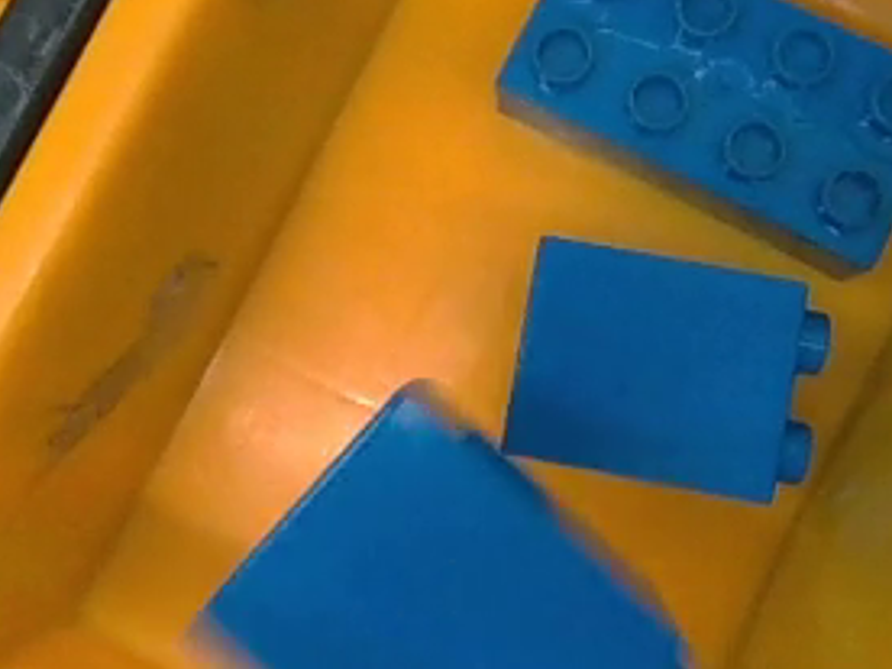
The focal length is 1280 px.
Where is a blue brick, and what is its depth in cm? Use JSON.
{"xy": [657, 363], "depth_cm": 17.9}
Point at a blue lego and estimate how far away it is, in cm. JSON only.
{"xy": [702, 79], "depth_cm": 19.3}
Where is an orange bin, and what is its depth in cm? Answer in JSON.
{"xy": [279, 208], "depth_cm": 21.0}
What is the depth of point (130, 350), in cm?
17.6
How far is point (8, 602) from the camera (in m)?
0.180
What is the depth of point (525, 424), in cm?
18.0
